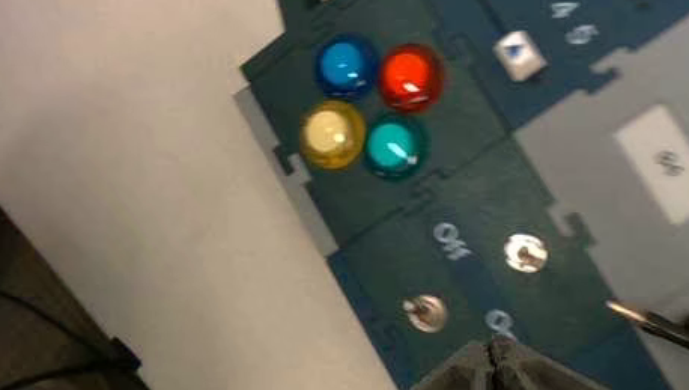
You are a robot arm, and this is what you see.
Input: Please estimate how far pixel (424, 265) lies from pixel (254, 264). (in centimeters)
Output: 16.7 centimeters
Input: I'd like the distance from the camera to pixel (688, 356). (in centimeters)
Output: 24.6 centimeters
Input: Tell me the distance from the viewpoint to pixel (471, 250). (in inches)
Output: 11.4 inches
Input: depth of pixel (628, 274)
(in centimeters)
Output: 26.1 centimeters
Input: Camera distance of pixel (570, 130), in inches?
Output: 10.9 inches
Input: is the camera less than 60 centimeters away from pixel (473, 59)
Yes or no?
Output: yes
